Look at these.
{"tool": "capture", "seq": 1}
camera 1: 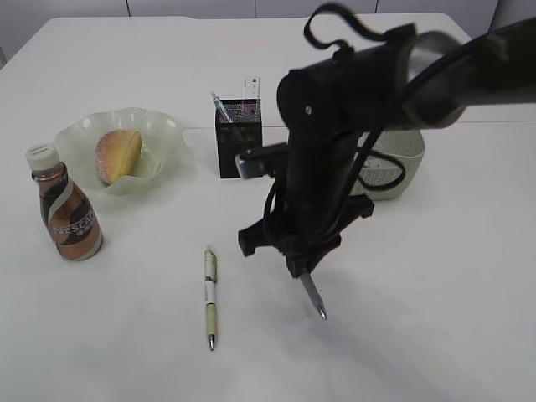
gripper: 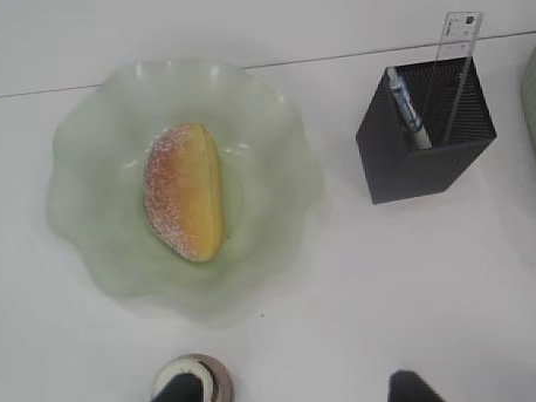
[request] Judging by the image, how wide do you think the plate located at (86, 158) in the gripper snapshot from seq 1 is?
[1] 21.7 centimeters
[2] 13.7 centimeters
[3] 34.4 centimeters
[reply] [1] 21.7 centimeters
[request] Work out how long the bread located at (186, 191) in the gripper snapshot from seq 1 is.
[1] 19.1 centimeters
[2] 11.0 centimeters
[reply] [2] 11.0 centimeters
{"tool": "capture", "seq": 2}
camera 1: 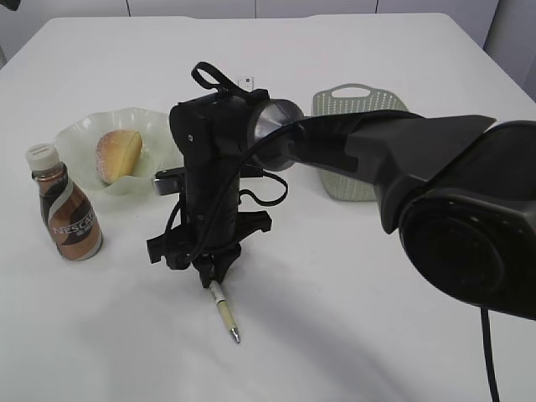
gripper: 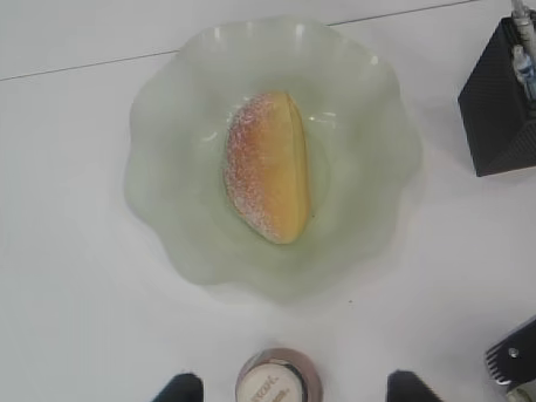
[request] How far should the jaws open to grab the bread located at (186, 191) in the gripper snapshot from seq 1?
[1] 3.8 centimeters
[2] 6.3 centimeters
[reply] [2] 6.3 centimeters
